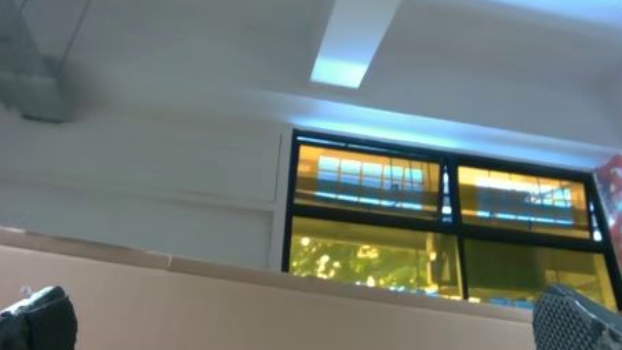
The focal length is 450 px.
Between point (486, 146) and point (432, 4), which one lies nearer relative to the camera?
point (432, 4)

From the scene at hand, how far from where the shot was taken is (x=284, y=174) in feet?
8.570

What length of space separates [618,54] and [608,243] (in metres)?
1.210

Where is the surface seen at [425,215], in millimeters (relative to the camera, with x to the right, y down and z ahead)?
(703, 247, 2775)

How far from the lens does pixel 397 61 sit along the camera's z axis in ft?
8.567

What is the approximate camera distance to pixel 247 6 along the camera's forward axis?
242.0 cm

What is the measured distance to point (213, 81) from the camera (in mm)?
2359

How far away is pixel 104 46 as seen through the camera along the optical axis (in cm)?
230.7

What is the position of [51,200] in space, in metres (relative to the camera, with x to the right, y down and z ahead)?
(-1.350, 0.132, 2.315)

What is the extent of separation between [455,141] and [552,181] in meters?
0.839

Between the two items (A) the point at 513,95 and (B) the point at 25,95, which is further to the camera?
(A) the point at 513,95

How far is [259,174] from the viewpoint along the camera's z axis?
8.510 feet

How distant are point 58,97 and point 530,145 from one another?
2.735 meters

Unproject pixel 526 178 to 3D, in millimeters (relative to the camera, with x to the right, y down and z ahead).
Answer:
(1441, 21, 3004)

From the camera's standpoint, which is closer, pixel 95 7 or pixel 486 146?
pixel 95 7

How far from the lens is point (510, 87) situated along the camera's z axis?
2.715 metres

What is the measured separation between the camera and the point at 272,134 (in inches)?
106.41

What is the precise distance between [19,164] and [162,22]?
1.071m

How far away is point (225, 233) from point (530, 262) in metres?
1.889

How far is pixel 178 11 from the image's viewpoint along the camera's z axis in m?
2.465

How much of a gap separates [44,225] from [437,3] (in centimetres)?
233.7
